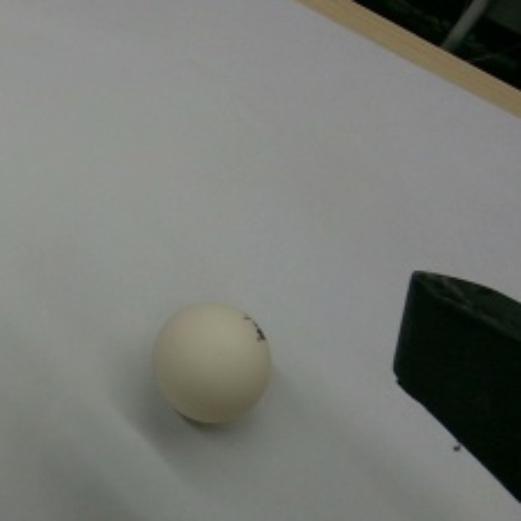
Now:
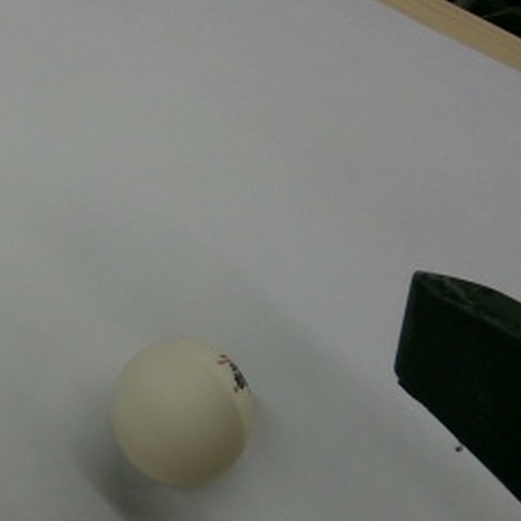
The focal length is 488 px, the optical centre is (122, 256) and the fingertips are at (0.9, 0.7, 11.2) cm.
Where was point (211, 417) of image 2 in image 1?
[241, 359]
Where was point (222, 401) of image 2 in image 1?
[249, 346]
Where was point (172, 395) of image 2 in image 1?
[208, 341]
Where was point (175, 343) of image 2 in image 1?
[207, 303]
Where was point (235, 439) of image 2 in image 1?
[260, 380]
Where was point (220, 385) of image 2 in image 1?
[247, 334]
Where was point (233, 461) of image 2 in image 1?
[254, 404]
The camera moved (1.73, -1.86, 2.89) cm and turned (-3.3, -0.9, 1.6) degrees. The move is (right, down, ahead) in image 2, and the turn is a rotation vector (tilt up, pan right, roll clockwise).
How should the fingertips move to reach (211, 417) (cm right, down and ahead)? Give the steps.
Match in image 1: (241, 359)
Lens distortion: small
Corrected for the turn = (241, 359) rotated by (3.3, 0.9, -1.6) degrees = (250, 327)
Disparity in y = 327 - 417 = -90 px
Pixels from centre = 327 - 256 = 71 px
Depth = (focal length * move down - pixels from centre * move ahead) / disparity = (488 * (-1.86) - 71 * 2.89) / (-90) = (-907.68 - 205.19) / (-90) = -1112.87 / (-90) = 12.4 cm
Right of the camera = (x - centre x) * depth / focal length = (211 - 122) * 12.4 / 488 = 2.3 cm
Down from the camera = (y - centre y) * depth / focal length = (417 - 256) * 12.4 / 488 = 4.1 cm
From the fingertips = (right, down, depth) - fingertips = (2.3, 4.1, 12.4) - (0.9, 0.7, 11.2) = (1.4, 3.4, 1.2) cm
Between the fingers? no
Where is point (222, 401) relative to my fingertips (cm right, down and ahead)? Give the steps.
Match in image 1: (249, 346)
Lens distortion: small
Corrected for the turn = (249, 346) rotated by (3.3, 0.9, -1.6) degrees = (258, 314)
Disparity in y = 314 - 401 = -87 px
Pixels from centre = 314 - 256 = 58 px
Depth = (focal length * move down - pixels from centre * move ahead) / disparity = (488 * (-1.86) - 58 * 2.89) / (-87) = (-907.68 - 167.62) / (-87) = -1075.3 / (-87) = 12.4 cm
Right of the camera = (x - centre x) * depth / focal length = (222 - 122) * 12.4 / 488 = 2.5 cm
Down from the camera = (y - centre y) * depth / focal length = (401 - 256) * 12.4 / 488 = 3.7 cm
From the fingertips = (right, down, depth) - fingertips = (2.5, 3.7, 12.4) - (0.9, 0.7, 11.2) = (1.6, 3.0, 1.2) cm
Between the fingers? no
